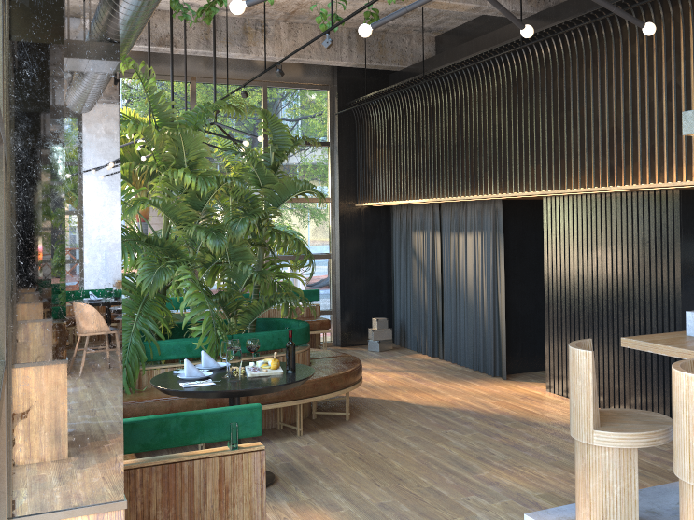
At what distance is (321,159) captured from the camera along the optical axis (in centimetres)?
1213

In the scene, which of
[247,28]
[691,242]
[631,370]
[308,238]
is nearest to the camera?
[691,242]

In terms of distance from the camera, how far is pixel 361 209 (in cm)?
1212

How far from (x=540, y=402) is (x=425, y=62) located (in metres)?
5.13

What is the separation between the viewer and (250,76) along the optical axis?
11.6m

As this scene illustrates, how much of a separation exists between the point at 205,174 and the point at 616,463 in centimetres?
459

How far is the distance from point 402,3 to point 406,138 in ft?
8.31

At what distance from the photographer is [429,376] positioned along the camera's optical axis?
31.5 feet

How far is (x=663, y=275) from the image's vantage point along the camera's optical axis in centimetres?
675

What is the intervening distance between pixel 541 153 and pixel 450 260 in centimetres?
305

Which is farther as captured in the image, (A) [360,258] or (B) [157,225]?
(A) [360,258]

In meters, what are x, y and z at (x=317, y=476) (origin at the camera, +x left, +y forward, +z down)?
(0.20, 6.05, 1.53)

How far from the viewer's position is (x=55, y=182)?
315 centimetres

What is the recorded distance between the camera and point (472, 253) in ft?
32.3

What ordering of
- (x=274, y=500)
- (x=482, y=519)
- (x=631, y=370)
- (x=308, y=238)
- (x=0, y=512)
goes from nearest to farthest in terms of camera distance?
1. (x=0, y=512)
2. (x=482, y=519)
3. (x=274, y=500)
4. (x=631, y=370)
5. (x=308, y=238)

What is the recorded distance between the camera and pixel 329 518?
17.0ft

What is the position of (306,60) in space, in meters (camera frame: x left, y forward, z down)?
(0.54, 11.13, -2.68)

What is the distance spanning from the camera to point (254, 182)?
825 cm

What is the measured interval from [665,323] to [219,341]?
3725 mm

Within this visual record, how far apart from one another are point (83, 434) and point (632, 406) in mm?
5338

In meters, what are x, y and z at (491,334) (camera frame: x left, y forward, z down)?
(-1.65, 9.37, 0.85)

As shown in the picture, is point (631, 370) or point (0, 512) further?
point (631, 370)

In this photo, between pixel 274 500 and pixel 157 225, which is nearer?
pixel 274 500
